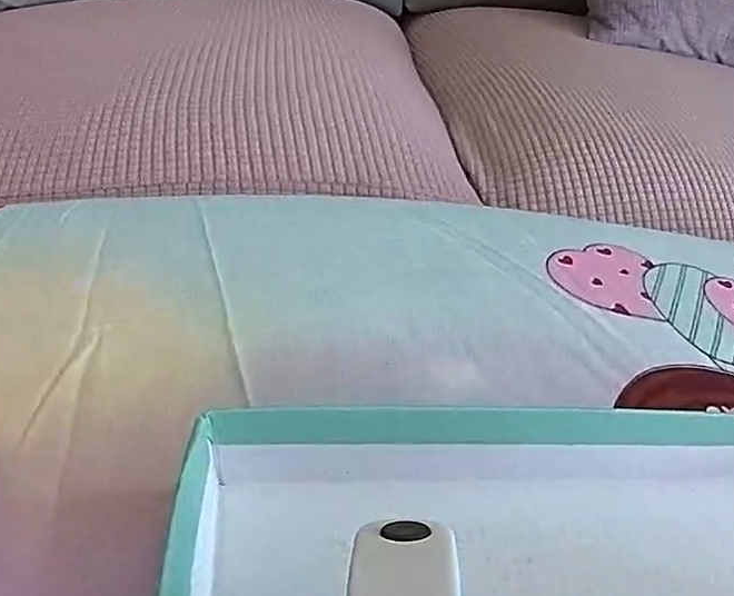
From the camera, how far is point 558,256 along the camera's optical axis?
31.7cm

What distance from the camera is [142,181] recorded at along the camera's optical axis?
37.7 centimetres

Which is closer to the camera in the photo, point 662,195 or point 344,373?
point 344,373

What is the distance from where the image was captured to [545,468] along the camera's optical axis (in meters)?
0.201

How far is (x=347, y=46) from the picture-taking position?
0.604m

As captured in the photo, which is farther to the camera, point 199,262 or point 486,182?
point 486,182

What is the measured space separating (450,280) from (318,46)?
0.373 metres

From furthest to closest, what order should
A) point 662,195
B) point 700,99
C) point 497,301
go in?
point 700,99 > point 662,195 > point 497,301

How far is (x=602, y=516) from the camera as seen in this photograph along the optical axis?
19.6 centimetres

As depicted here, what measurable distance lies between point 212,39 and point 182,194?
253mm

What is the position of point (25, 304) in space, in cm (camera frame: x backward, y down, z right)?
(-25.8, -0.4, -14.0)

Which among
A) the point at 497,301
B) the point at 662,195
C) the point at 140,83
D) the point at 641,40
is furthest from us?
the point at 641,40

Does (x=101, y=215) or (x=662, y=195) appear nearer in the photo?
(x=101, y=215)

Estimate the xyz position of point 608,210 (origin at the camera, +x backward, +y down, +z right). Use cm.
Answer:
(-42.6, -6.2, 15.5)

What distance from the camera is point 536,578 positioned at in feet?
0.584

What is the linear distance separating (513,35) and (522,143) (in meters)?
0.295

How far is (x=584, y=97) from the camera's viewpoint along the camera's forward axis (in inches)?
20.86

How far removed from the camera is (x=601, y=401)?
9.50 inches

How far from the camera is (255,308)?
10.38 inches

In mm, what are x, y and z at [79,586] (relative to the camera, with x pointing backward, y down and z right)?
(-168, 77, -83)

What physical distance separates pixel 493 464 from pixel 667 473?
0.063 metres

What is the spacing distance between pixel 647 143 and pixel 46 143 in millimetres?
411

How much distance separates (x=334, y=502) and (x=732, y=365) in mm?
189
